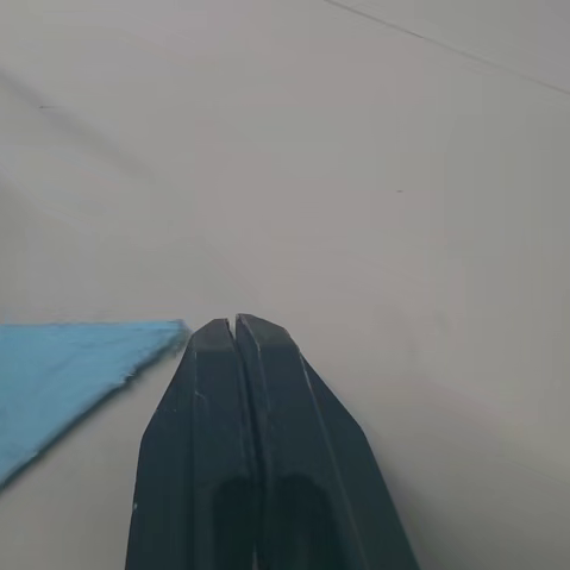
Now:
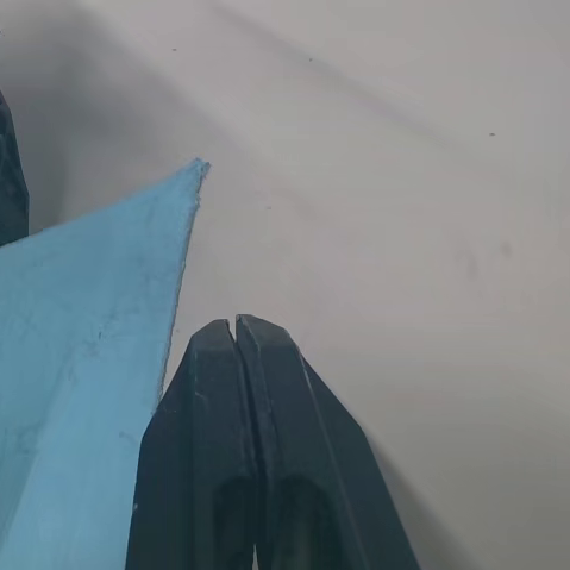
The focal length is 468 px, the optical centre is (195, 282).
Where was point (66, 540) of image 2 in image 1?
out of view
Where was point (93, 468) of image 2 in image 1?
out of view
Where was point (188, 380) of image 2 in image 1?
on the gripper
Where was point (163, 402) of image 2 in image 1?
on the gripper
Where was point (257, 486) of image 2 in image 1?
on the gripper
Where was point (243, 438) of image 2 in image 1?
on the gripper
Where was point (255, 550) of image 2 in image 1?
on the gripper
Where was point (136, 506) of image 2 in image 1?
on the gripper
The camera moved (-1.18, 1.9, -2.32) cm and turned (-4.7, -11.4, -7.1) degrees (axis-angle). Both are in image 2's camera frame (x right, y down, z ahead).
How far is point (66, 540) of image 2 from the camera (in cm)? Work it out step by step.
In image 1: out of view, so can't triangulate
Depth by eye ≈ 9.3 cm
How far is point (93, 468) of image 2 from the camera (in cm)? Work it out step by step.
In image 1: out of view, so can't triangulate
Depth by eye ≈ 10.0 cm
